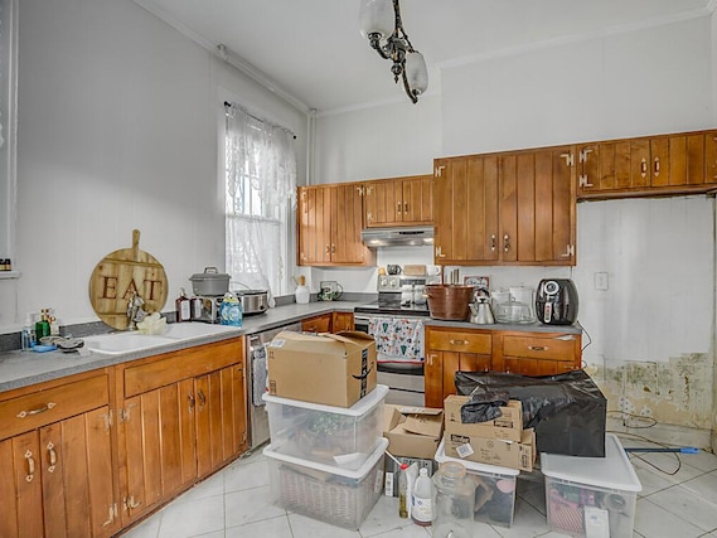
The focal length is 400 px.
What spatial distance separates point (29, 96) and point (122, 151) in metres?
0.55

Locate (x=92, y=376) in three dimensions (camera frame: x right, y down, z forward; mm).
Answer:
(-1207, 486, 1849)

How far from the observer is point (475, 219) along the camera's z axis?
324cm

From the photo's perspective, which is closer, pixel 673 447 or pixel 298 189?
pixel 673 447

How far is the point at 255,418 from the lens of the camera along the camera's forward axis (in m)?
2.85

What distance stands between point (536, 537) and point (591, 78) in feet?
10.6

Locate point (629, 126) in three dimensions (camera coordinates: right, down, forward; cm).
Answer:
(209, -110, 306)

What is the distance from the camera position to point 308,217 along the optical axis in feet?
14.6

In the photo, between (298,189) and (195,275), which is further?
(298,189)

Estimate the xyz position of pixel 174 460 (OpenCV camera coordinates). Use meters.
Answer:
(-1.02, 1.06, 2.24)

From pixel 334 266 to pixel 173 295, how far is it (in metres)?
1.89

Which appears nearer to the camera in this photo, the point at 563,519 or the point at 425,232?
the point at 563,519

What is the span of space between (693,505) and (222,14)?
4.28 meters

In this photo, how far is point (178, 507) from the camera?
223 centimetres

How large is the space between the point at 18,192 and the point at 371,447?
2.27 metres

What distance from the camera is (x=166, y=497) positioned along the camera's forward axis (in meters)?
2.21

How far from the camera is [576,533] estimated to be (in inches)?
76.9

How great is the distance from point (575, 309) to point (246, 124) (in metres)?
3.12

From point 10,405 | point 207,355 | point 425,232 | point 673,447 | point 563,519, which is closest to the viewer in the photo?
point 10,405

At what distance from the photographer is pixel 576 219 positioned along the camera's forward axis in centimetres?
303

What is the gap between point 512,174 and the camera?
10.2 feet

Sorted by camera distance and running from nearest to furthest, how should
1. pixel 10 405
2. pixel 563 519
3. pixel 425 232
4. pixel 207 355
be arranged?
pixel 10 405, pixel 563 519, pixel 207 355, pixel 425 232

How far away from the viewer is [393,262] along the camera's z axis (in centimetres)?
431
